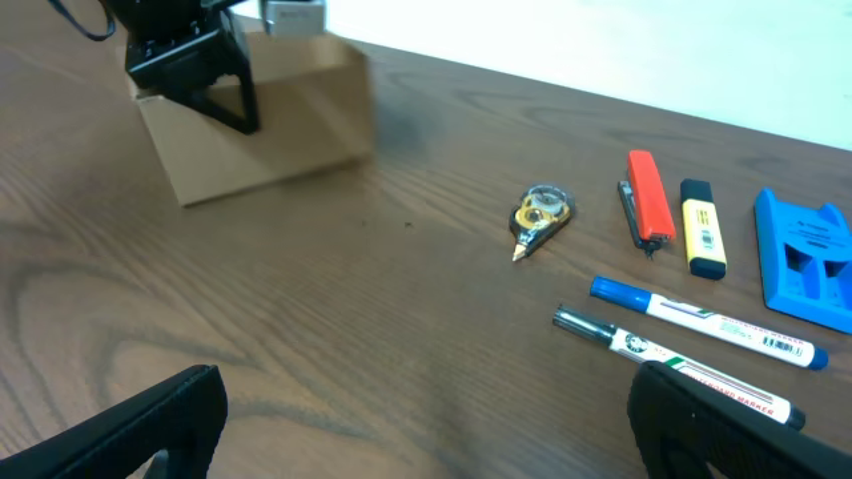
If the camera stays put, does the blue pack need to go right or left to end up horizontally centred?
left
Is the yellow marker @ x=706, y=250 narrow enough to grasp if the fingers open to 1 centimetre?
no
State which way the yellow marker @ x=706, y=250 must move sideways for it to be horizontally centred in the photo.
left
Which horizontal direction must the blue-capped whiteboard marker @ x=791, y=350 itself travel to be centred in the picture?
left
The blue-capped whiteboard marker @ x=791, y=350 doesn't move. Which direction in the frame, up or down, does the yellow marker @ x=706, y=250 have to travel to reach it?
down
To bring the blue pack over to the blue-capped whiteboard marker @ x=791, y=350, does the robot need to move it down or up in the image?
down
